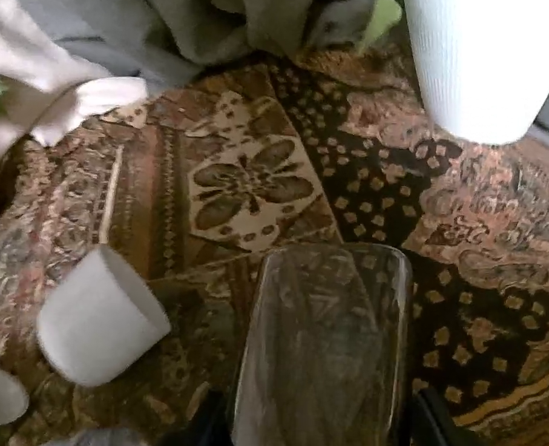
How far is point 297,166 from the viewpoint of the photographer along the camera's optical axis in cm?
30.3

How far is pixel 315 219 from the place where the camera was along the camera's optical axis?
25.9 cm

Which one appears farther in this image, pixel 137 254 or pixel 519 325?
pixel 137 254

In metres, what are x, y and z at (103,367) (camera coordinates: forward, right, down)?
(0.185, -0.100, 0.076)

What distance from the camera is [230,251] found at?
0.844 ft

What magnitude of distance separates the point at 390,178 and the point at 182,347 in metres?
0.19

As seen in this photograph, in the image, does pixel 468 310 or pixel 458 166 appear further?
pixel 458 166

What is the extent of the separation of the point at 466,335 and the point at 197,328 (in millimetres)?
161

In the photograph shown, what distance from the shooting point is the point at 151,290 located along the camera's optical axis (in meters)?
0.25

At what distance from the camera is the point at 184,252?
0.27 metres

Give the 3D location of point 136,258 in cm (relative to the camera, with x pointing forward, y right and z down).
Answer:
(27.6, -10.8, 2.3)

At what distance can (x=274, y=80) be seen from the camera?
40.7cm

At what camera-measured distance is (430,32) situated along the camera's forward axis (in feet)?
0.77

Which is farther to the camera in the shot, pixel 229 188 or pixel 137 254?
pixel 229 188

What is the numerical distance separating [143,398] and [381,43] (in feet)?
1.27

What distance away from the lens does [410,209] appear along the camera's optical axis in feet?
0.81

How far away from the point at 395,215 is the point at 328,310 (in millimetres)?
161

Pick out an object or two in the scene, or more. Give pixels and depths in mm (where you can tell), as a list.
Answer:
- dark clear glass (321,406)
- white plant pot (487,49): 208 mm
- patterned cloth (526,309): 179 mm
